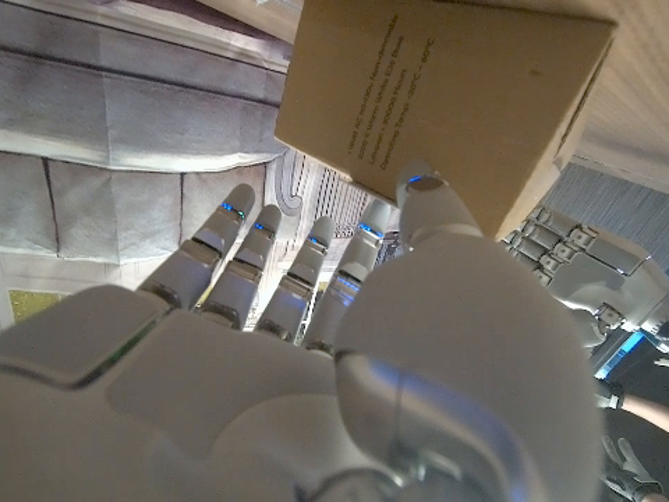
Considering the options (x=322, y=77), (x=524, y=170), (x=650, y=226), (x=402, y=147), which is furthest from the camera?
(x=650, y=226)

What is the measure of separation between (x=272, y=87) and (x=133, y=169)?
10.60 inches

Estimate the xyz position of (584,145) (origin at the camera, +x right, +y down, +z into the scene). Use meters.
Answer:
(0.325, -0.126, 0.426)

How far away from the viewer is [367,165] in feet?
0.59

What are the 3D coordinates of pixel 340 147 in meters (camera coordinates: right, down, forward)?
(0.003, -0.057, 0.188)

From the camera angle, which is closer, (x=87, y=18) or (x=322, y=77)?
(x=322, y=77)

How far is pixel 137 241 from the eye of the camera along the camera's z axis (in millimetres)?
519

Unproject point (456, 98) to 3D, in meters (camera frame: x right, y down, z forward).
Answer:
(0.056, -0.065, 0.148)

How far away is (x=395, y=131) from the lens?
0.17 meters

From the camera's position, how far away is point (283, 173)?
2.121ft

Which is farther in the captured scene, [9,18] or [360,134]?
[9,18]

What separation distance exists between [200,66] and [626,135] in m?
0.53

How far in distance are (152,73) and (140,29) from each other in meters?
0.05

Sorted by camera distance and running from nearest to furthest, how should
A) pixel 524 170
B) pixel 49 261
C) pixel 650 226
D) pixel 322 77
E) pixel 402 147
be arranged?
pixel 524 170, pixel 402 147, pixel 322 77, pixel 49 261, pixel 650 226

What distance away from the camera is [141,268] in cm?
54.4

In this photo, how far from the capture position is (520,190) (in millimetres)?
138

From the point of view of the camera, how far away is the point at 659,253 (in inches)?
63.97

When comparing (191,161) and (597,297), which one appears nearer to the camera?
(597,297)

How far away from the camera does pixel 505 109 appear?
138mm

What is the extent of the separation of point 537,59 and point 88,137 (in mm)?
539

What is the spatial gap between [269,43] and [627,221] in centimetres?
201.5

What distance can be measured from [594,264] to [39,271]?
2.654 feet

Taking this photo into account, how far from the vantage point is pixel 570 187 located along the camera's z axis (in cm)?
183.9
